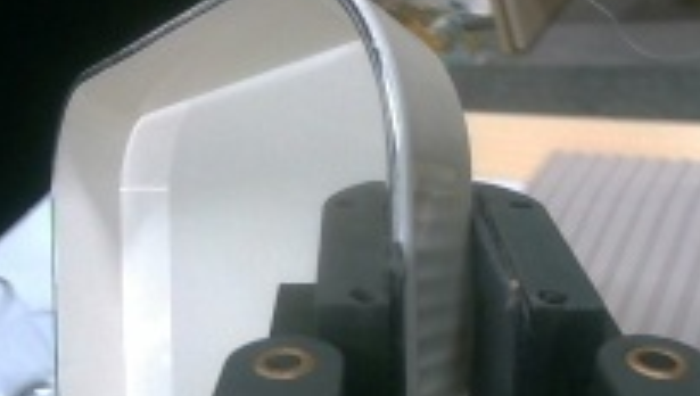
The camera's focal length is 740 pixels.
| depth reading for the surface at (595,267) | 14.7in |
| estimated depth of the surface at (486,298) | 3.4in |
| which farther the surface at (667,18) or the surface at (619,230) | The surface at (667,18) |
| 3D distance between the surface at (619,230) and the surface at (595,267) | 1.1in |
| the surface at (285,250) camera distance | 6.5in |
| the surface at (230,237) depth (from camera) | 7.0in |
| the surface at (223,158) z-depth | 7.1in |
